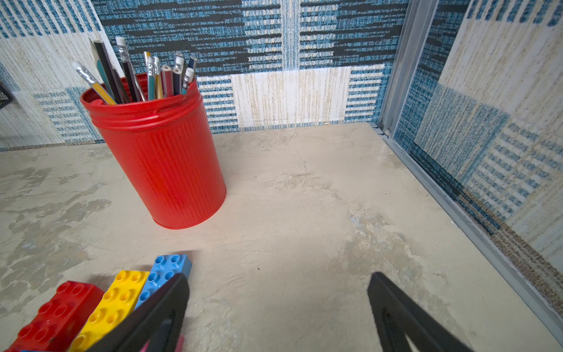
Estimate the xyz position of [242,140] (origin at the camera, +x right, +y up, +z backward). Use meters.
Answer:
(-0.074, 0.066, -0.416)

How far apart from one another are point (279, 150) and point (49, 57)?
46.4 centimetres

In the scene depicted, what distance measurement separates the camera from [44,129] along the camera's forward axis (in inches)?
17.37

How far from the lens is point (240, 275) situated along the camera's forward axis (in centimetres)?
21.3

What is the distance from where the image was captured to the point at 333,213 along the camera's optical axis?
26.7 centimetres

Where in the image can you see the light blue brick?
[166,272]

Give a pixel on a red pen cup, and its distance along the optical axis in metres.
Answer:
(164, 159), 0.200 metres

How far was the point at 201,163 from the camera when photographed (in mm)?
232

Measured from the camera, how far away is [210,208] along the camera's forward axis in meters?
0.267

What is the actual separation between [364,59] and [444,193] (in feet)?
0.919

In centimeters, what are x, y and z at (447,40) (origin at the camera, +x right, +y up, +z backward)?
(27.3, 20.2, -31.9)

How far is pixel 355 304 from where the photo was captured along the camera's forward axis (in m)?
0.188

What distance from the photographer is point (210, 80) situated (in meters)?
0.412

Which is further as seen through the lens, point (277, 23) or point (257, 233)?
point (277, 23)

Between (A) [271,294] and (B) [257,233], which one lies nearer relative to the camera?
(A) [271,294]

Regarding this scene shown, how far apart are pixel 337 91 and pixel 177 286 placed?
44.7 cm

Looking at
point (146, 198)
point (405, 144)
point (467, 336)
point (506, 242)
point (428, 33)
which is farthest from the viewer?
point (405, 144)

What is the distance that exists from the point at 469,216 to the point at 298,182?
0.266 metres

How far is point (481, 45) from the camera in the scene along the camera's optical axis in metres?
0.271
